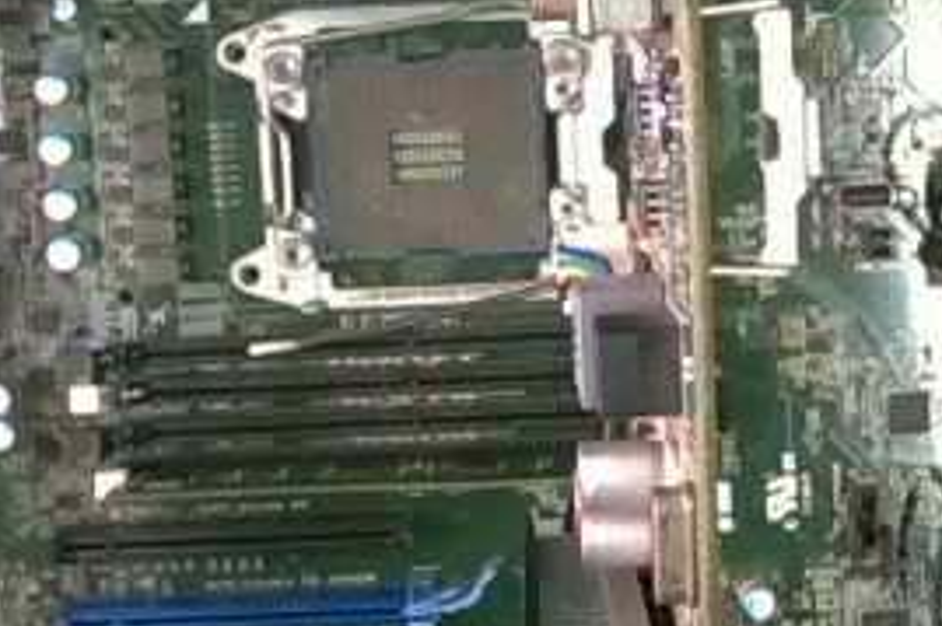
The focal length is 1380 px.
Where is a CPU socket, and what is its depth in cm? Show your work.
Pixel: (432, 134)
Opposite edges: (260, 165), (599, 143)
Span in pixels = sqrt((599 - 260)**2 + (165 - 143)**2) = 340 px
Real span ~ 8.4 cm
Depth = focal length * real span / span in pixels = 1380 * 8.4 / 340 = 34.1 cm
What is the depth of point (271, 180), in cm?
34.3
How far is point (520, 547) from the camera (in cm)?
35.9
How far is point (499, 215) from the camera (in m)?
0.35
